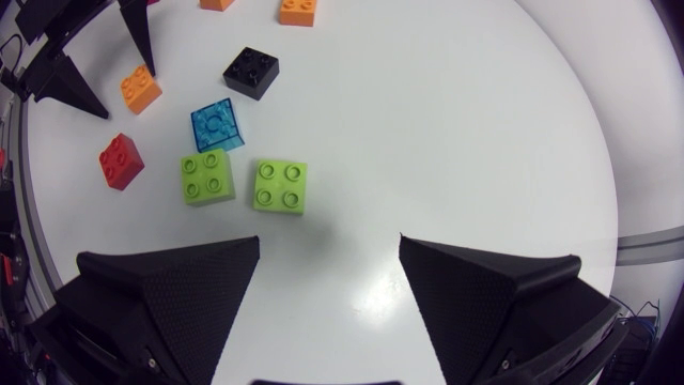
**Question:** So how far away from us is the green bricks in this picture? Round it.
**Answer:** 6 inches.

